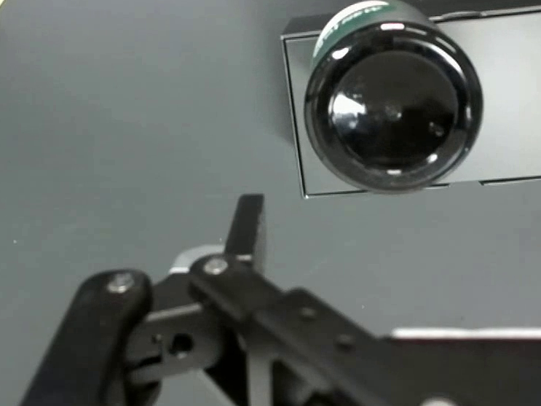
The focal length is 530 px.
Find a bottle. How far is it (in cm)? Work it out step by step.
Pixel: (392, 107)
Edge pixels: (309, 82), (481, 112)
Apparent size = sqrt((481 - 309)^2 + (112 - 82)^2) = 175 px
Actual size: about 6.1 cm
Distance = focal length * actual size / apparent size = 530 * 6.1 / 175 = 18.5 cm
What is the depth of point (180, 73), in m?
0.39
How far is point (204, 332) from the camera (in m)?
0.11
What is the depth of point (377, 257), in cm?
43.6
